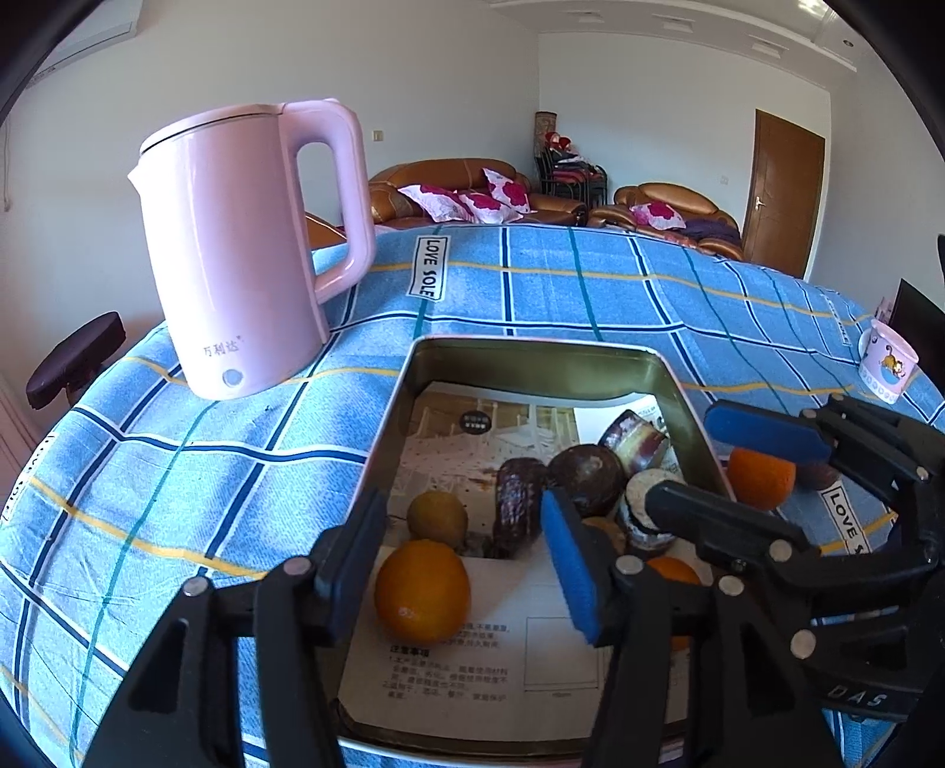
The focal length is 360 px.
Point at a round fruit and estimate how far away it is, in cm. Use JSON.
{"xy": [437, 516], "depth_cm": 14.1}
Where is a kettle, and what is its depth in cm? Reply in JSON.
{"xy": [241, 292], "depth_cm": 21.0}
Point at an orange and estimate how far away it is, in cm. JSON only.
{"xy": [421, 588], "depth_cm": 10.8}
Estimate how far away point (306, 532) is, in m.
0.155
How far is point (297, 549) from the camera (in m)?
0.147
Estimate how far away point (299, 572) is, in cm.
7.5
